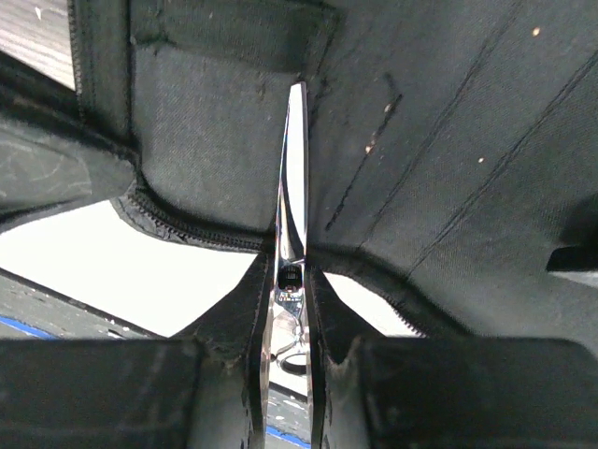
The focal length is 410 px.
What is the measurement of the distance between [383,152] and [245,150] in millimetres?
39

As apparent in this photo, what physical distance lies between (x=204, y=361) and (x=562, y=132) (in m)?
0.103

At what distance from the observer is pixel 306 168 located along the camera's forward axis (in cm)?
11.6

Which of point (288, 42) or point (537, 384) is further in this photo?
point (288, 42)

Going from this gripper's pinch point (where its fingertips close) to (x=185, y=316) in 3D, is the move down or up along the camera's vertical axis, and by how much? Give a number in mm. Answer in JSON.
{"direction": "down", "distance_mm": 33}

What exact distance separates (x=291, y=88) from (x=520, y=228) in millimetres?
78

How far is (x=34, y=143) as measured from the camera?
83 millimetres

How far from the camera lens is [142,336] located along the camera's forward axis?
0.250 metres

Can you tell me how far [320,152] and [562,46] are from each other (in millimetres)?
61

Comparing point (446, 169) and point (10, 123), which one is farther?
point (446, 169)

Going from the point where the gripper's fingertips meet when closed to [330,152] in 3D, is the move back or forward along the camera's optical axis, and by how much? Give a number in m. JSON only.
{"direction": "back", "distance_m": 0.035}

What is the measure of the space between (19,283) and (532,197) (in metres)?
0.277

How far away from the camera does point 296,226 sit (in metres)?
0.126

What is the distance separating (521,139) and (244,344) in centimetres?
8.5

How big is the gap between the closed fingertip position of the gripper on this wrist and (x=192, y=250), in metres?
0.055

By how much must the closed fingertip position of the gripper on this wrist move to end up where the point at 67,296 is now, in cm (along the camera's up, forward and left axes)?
(-2.6, 9.5, 13.8)

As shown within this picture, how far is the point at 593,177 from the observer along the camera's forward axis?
0.103m

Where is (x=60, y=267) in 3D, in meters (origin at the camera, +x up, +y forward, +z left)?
(-0.023, 0.222, 0.132)

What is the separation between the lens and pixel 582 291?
0.124 m

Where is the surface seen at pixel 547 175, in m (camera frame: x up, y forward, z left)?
(0.013, 0.106, -0.066)

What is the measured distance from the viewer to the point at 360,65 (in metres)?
0.097

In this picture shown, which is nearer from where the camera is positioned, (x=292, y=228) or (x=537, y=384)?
(x=537, y=384)

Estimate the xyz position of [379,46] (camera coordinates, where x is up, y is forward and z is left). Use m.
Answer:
(0.042, 0.094, -0.019)

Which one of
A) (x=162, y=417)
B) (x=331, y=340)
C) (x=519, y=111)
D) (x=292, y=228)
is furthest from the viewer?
(x=292, y=228)

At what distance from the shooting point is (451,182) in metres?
0.116

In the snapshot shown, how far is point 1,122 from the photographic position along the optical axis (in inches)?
3.00

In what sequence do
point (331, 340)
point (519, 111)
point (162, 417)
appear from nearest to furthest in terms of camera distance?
point (162, 417) < point (331, 340) < point (519, 111)
